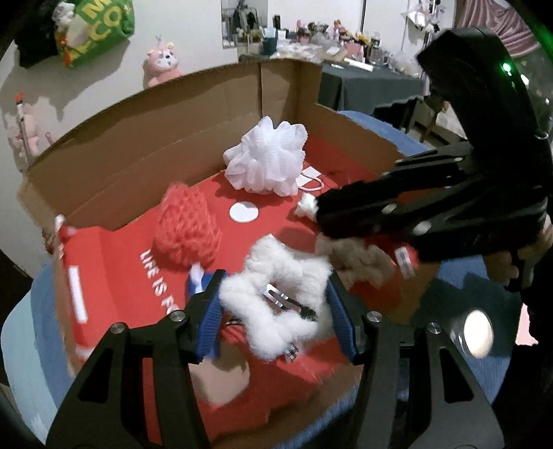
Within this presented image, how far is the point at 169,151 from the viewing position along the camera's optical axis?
0.205m

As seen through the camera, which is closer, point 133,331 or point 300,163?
point 133,331

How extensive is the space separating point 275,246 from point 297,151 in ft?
0.460

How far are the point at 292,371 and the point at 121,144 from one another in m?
0.252

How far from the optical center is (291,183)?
9.17 inches

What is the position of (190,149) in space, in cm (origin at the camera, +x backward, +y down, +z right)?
(-22.1, -8.1, -9.6)

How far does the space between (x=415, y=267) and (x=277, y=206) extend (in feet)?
0.549

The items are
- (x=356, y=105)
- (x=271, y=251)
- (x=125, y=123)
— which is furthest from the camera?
(x=356, y=105)

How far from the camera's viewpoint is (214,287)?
0.310 feet

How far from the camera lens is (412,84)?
0.981 meters

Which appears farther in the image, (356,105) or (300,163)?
(356,105)

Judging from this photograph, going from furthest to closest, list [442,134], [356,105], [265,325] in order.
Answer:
[442,134]
[356,105]
[265,325]

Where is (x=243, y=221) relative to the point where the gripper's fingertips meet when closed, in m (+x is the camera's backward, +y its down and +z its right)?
(-0.093, -0.034, -0.033)

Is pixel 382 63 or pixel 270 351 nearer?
pixel 270 351

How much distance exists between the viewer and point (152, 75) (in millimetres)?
671

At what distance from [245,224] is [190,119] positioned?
129 mm

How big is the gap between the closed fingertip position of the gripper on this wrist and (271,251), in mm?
27

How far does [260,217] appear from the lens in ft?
0.753

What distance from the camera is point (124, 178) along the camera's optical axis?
18.4 centimetres

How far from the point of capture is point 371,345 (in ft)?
0.202

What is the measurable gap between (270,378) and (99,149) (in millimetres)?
250

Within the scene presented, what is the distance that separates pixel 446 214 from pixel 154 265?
0.237 metres

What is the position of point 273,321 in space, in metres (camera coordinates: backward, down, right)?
(-0.091, 0.047, 0.000)

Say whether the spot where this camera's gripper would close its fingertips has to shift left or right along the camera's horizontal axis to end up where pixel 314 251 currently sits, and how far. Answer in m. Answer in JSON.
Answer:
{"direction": "right", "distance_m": 0.038}

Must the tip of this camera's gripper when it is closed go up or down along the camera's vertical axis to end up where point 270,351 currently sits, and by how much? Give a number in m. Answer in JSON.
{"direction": "down", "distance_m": 0.023}

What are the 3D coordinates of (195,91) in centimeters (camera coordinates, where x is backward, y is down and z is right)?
(-17.8, -13.1, -8.0)

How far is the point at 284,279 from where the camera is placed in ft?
0.352
